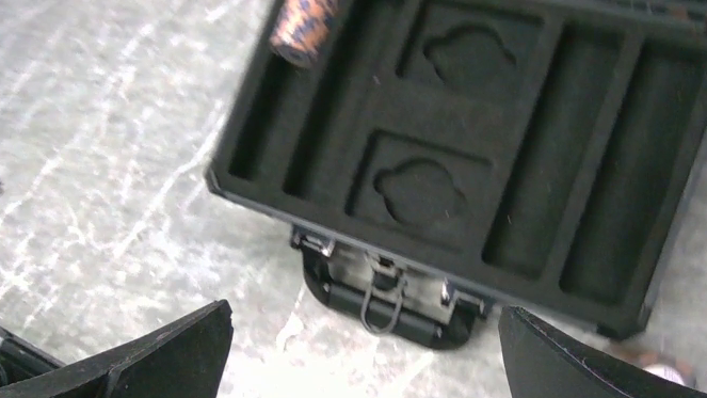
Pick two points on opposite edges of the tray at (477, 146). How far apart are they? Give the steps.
Actual size ~ 27.0 cm
Opposite edges: (320, 56), (688, 189)
Size in pixels = sqrt((688 - 320)**2 + (189 - 56)**2) = 391 px
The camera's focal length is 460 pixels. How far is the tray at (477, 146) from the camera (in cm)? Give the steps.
Depth = focal length * actual size / size in pixels = 460 * 27.0 / 391 = 31.8 cm
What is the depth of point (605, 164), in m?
0.311
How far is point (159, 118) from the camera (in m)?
0.452
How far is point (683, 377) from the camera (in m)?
0.262
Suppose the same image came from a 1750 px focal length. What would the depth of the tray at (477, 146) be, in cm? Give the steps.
Depth = focal length * actual size / size in pixels = 1750 * 27.0 / 391 = 120.8 cm
